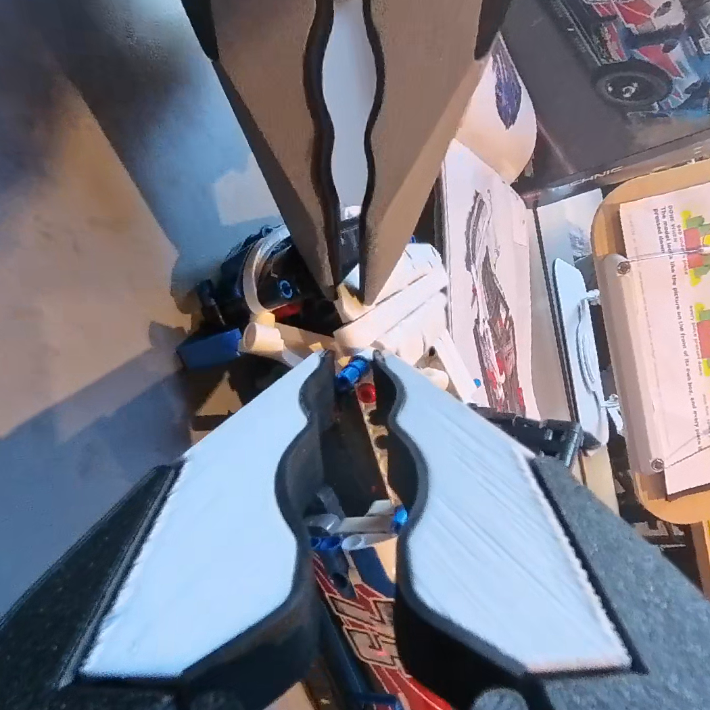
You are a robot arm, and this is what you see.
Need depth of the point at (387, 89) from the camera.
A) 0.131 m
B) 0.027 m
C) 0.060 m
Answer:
A
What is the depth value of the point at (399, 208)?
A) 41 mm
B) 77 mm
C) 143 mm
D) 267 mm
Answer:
C
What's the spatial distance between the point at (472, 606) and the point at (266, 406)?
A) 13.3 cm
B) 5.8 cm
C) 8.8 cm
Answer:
B
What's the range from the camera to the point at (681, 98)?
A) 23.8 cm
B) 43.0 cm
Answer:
B
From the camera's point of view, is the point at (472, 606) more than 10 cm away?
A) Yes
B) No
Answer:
B
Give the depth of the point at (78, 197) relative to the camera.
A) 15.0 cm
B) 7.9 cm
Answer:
A
